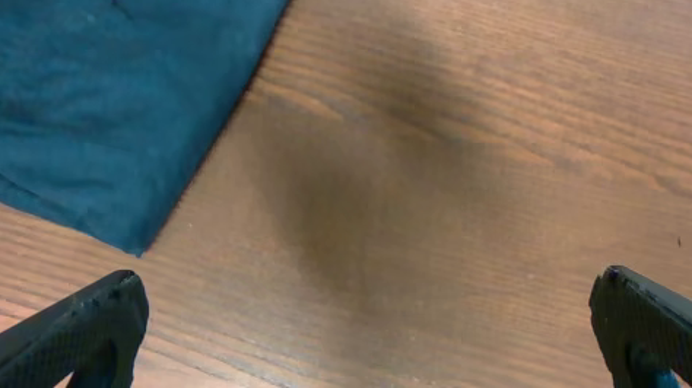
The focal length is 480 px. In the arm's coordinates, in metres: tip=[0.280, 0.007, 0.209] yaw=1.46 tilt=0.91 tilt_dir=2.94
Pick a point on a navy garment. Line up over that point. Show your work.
Navy garment: at (94, 2)
Spot straight below the gripper: (328, 334)
Gap right in the image ≈ -0.174 m
Gap up in the image ≈ 0.209 m
Image right, in the arm's axes = (cos(yaw), sin(yaw)) = (cos(1.46), sin(1.46)) = (0.111, 0.994)
Image up, in the arm's axes = (-sin(yaw), cos(yaw)) = (-0.994, 0.111)
Move = gap right · image right + gap up · image up = -0.174 · (0.111, 0.994) + 0.209 · (-0.994, 0.111) = (-0.227, -0.150) m
Goal = tip + move = (0.280, 0.007) + (-0.227, -0.150) = (0.053, -0.143) m
Length of the move = √((-0.227)² + (-0.150)²) = 0.272 m
Lined up to begin with (within 0.02 m)? 0.272 ≥ 0.02, so no
